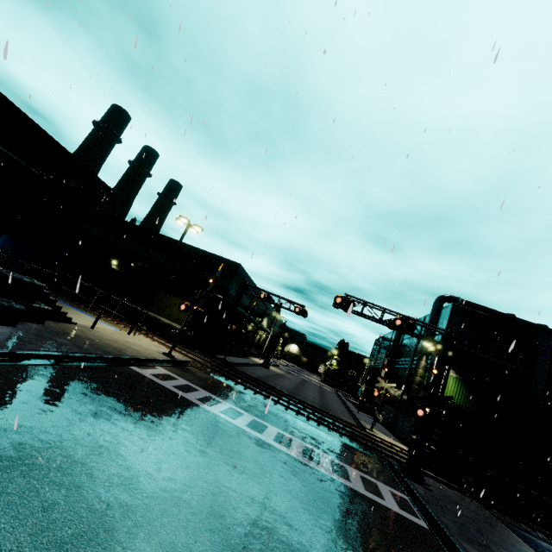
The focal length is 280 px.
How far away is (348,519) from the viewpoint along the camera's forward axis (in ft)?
27.5

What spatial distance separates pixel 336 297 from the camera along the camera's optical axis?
64.2 ft

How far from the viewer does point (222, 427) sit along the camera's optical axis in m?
11.3

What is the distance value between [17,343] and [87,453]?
6354mm

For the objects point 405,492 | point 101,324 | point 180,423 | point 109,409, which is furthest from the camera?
point 101,324

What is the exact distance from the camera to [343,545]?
6977 millimetres

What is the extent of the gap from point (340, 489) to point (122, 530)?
27.7ft

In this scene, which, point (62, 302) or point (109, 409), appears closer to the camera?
point (109, 409)

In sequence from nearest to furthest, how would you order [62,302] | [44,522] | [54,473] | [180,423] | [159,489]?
[44,522] → [54,473] → [159,489] → [180,423] → [62,302]

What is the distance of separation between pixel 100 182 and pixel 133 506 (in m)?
26.3

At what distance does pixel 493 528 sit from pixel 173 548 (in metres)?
16.4

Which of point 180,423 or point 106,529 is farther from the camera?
point 180,423

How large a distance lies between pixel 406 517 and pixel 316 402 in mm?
22472

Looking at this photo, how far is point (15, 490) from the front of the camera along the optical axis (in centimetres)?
451

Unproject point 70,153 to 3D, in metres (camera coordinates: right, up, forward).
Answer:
(-15.91, 9.44, 21.34)

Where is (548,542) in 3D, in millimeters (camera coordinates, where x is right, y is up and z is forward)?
(15091, -14757, 15258)

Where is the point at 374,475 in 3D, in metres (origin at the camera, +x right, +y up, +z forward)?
(5.01, -10.12, 13.99)

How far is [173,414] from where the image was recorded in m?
10.4

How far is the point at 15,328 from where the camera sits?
11328 millimetres

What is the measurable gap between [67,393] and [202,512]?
5611mm

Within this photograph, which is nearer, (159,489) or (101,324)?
(159,489)

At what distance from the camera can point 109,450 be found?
21.6ft

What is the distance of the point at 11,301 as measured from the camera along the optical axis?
11398 mm
